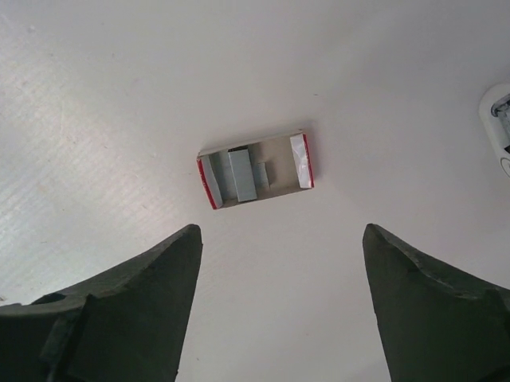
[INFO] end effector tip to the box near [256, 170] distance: 3.3 inches.
